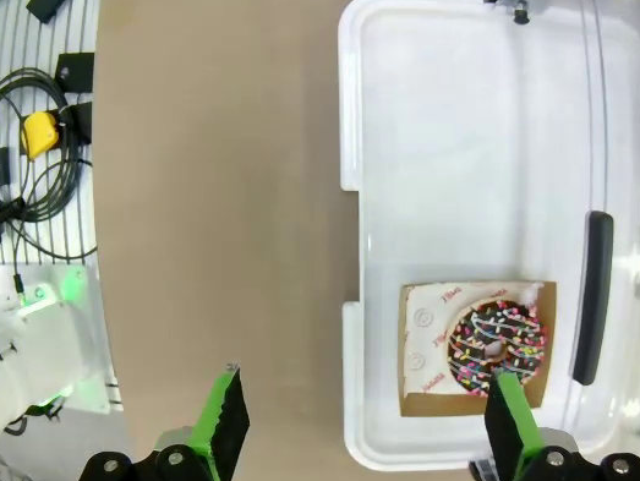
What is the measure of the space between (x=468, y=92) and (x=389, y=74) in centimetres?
7.1

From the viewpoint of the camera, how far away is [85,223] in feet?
1.899

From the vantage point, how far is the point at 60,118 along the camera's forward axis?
53.7 cm

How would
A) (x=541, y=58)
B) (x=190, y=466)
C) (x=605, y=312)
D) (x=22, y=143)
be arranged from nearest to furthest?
(x=190, y=466) → (x=605, y=312) → (x=541, y=58) → (x=22, y=143)

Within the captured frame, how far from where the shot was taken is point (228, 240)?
411 millimetres

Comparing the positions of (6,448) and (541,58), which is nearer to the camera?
(541,58)

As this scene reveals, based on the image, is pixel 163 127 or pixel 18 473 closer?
pixel 163 127

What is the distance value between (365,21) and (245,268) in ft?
0.813

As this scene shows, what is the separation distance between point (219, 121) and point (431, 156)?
0.194 m

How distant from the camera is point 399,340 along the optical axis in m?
0.396

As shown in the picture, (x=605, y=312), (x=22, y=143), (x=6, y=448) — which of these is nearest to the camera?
(x=605, y=312)

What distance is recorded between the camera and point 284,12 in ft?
1.236

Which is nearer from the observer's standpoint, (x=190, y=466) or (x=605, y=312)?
(x=190, y=466)

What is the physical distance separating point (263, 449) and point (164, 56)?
41.6 cm

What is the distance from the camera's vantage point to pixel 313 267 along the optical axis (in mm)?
407

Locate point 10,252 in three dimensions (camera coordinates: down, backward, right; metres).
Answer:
(0.011, -0.589, -0.492)

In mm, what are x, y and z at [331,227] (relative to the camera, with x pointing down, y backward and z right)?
(-12, -400, 10)

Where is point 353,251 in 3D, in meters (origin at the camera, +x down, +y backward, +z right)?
(0.010, -0.401, 0.030)

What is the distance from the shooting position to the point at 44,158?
561mm

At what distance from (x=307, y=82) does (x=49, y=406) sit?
1.982ft

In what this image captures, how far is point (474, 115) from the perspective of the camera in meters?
0.368

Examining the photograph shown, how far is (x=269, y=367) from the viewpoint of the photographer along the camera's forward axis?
0.424 m

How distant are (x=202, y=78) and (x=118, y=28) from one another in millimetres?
119
